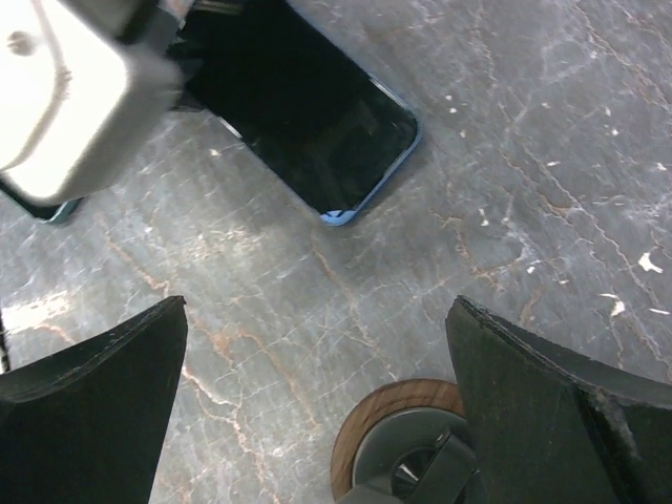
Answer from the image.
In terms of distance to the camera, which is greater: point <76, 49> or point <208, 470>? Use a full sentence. Checking point <76, 49> against point <208, 470>, the farther from the camera turns out to be point <208, 470>.
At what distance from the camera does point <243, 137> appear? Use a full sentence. From the look of it, point <243, 137> is 9.8 inches from the camera.
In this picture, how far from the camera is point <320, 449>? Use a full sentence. The estimated depth of point <320, 449> from the camera is 9.2 inches.
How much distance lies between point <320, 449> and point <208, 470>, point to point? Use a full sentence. The vector from point <320, 449> to point <208, 470> has a length of 2.5 inches.
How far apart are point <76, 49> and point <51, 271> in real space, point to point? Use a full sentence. A straight line from point <76, 49> to point <51, 271> would be 8.9 inches long.
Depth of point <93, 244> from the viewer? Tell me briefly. Point <93, 244> appears at a camera distance of 10.4 inches.
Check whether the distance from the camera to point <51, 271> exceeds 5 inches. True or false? true
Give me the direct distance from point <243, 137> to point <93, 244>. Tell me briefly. The distance of point <243, 137> from point <93, 244> is about 4.4 inches.
